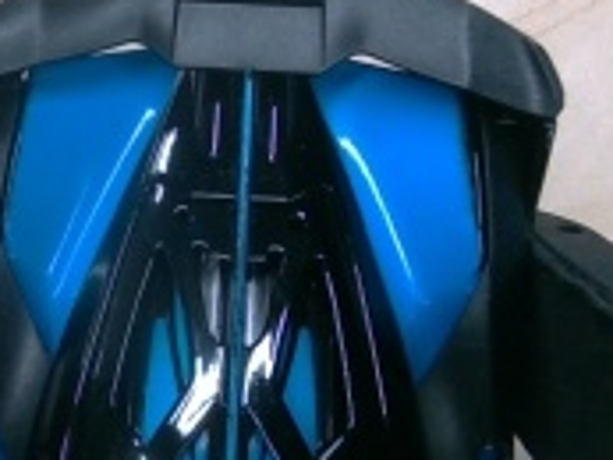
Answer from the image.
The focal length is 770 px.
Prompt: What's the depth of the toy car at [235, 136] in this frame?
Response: 81 millimetres, roughly.

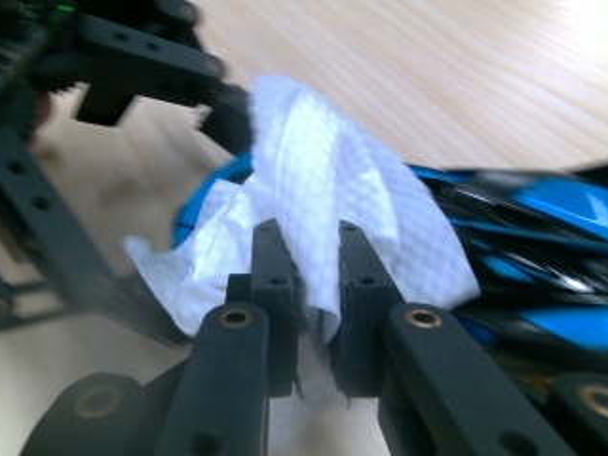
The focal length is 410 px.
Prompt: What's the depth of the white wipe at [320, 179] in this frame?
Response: 85 millimetres, roughly.

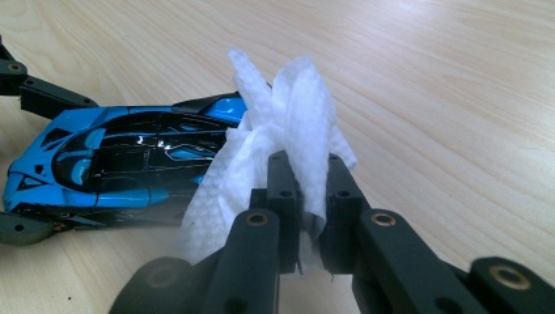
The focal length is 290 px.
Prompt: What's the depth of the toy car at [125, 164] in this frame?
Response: 130 millimetres, roughly.

